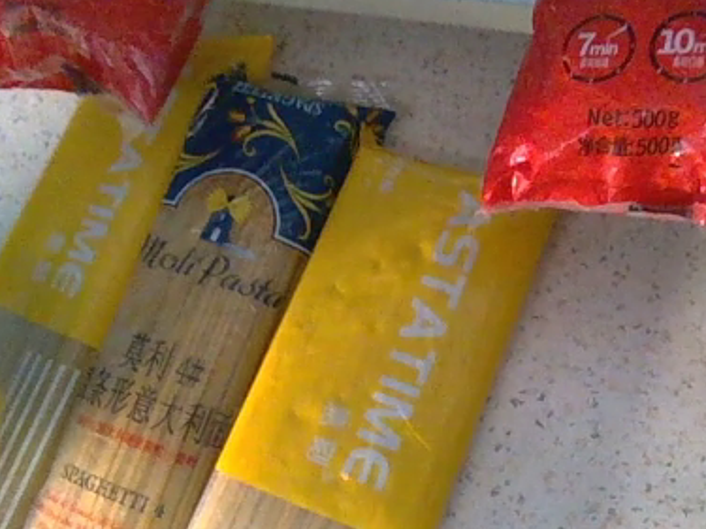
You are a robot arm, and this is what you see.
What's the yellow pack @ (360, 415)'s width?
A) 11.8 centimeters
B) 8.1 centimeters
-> B
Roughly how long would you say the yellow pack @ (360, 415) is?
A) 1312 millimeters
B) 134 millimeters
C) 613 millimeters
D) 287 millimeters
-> B
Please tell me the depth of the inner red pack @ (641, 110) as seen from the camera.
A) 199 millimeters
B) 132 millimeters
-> A
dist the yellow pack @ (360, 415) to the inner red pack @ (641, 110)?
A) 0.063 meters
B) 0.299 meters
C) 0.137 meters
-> C
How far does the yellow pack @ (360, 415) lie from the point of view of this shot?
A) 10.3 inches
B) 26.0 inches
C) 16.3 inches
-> A
